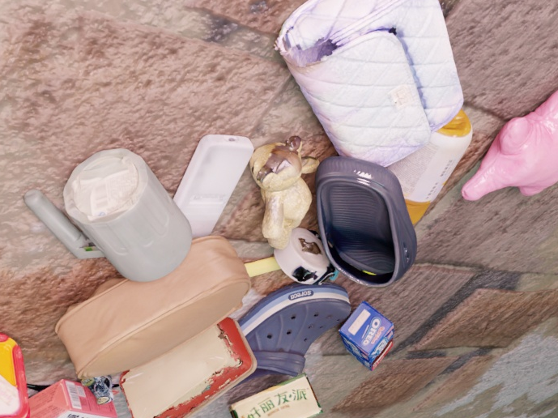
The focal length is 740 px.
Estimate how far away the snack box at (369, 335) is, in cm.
108.8
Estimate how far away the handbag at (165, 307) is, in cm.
79.4
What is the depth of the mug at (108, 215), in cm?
67.7
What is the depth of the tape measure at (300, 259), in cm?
87.3
